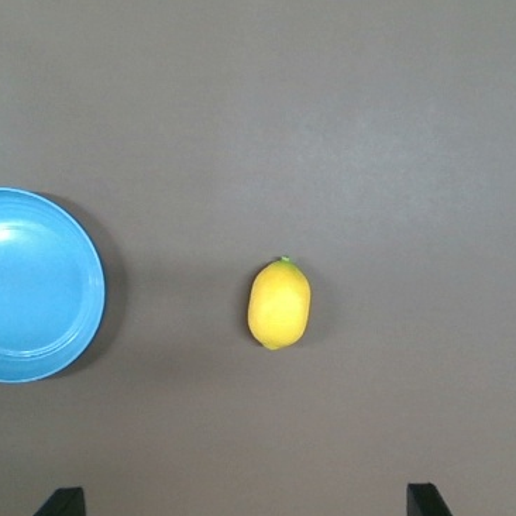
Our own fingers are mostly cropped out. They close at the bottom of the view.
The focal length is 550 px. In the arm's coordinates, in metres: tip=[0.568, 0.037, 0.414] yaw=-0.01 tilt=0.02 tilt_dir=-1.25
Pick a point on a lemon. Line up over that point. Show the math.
Lemon: pixel (282, 292)
Going straight down, the gripper lands at: (266, 305)
Error right in the picture ≈ 0.016 m
Error up in the picture ≈ 0.012 m
Picture right, in the arm's axes = (cos(yaw), sin(yaw)) = (cos(-0.01), sin(-0.01)) = (1.000, -0.010)
Picture up, in the arm's axes = (-sin(yaw), cos(yaw)) = (0.010, 1.000)
Move = error right × picture right + error up × picture up = 0.016 × (1.000, -0.010) + 0.012 × (0.010, 1.000) = (0.016, 0.012) m
Goal = tip + move = (0.568, 0.037) + (0.016, 0.012) = (0.584, 0.049) m
Distance to move = √(0.016² + 0.012²) = 0.02000 m
Lined up before the move (within 0.02 m)? 0.02000 ≥ 0.02, so no
